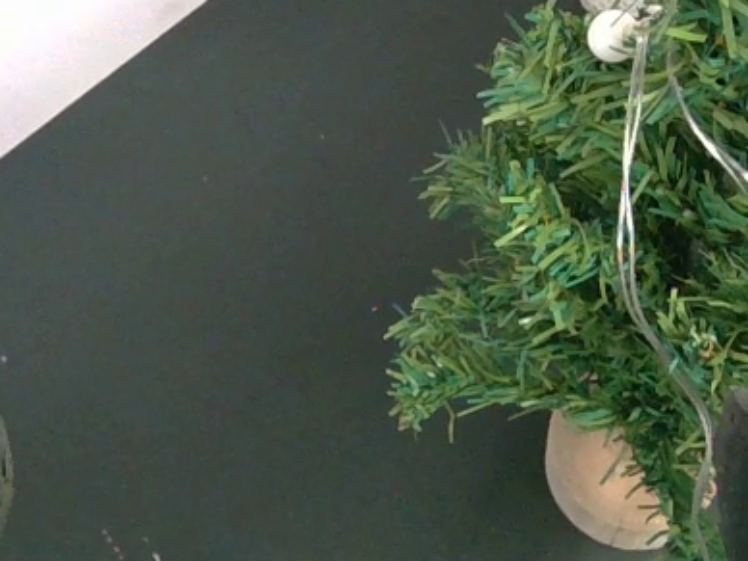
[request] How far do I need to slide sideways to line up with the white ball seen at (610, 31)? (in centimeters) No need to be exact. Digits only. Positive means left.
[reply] -7
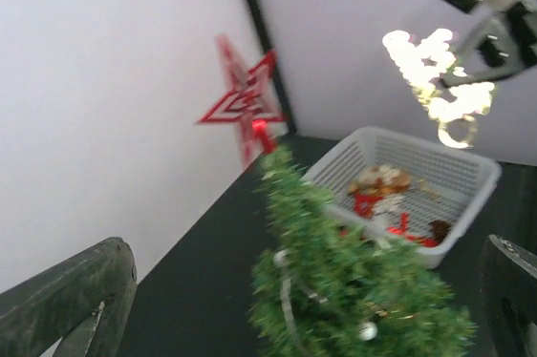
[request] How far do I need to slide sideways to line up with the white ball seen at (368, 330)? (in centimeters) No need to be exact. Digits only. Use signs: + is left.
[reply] -5
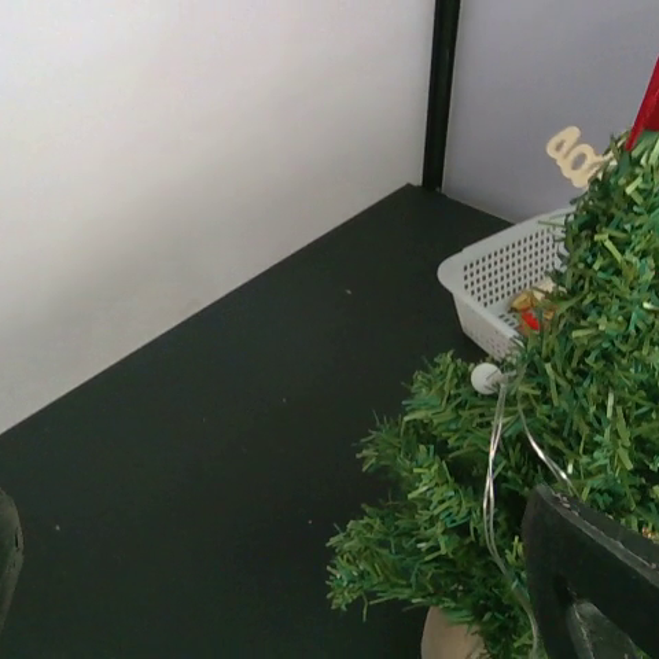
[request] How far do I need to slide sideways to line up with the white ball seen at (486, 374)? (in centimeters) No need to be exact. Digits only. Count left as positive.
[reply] -11
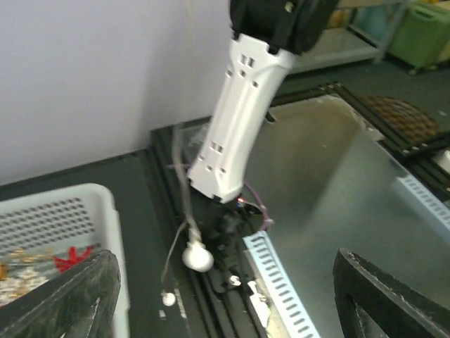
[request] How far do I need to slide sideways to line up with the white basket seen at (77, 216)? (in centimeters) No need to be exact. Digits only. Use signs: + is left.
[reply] 25
